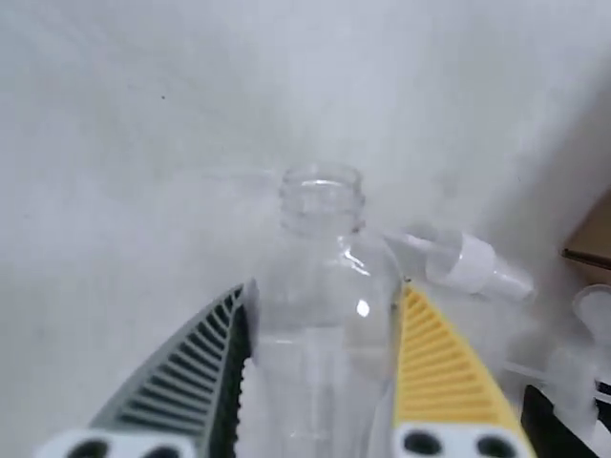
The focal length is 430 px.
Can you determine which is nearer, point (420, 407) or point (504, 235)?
point (420, 407)

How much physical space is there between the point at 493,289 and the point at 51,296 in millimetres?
178

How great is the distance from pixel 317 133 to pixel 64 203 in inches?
3.97

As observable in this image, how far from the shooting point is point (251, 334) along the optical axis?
118 millimetres

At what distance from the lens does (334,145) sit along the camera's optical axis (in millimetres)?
172

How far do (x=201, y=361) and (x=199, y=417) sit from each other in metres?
0.016

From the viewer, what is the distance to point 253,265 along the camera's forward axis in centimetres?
17.3

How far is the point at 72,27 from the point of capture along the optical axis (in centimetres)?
16.0

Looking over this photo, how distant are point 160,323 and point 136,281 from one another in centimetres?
2.0

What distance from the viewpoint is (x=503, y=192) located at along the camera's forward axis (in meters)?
0.180

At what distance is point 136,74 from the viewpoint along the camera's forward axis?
163mm

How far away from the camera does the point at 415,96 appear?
17.3cm

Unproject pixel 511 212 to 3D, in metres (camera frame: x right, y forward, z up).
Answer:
(0.085, 0.181, 0.008)

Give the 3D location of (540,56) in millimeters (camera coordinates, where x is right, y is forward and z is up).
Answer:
(95, 176, 71)

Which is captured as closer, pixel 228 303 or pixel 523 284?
pixel 228 303

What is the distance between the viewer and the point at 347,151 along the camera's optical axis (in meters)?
0.173
